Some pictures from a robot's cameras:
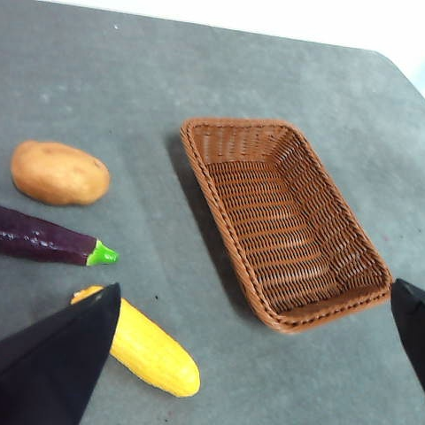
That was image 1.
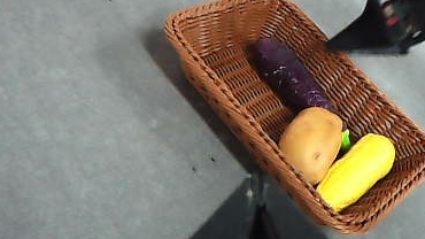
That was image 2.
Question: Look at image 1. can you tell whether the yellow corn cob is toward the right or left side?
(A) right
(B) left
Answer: (B) left

